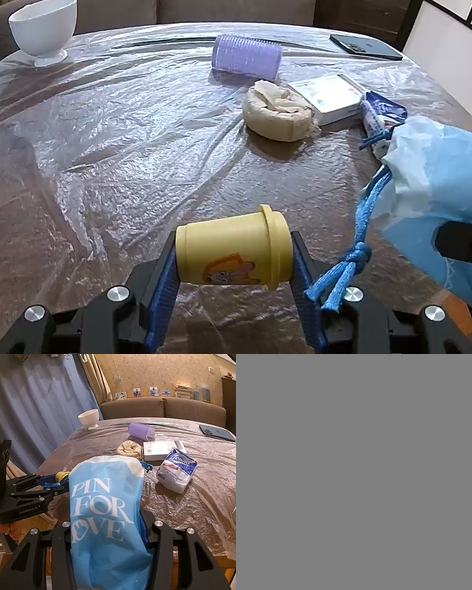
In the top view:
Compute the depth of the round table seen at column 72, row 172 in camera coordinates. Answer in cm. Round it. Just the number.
18
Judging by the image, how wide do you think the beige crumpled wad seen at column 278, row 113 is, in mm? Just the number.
57
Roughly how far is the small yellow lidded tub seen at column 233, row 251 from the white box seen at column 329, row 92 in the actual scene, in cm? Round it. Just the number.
21
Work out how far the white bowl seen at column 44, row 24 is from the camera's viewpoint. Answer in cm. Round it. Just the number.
22
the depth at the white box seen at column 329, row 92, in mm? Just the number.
259
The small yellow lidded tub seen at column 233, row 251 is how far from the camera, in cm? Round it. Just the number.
10
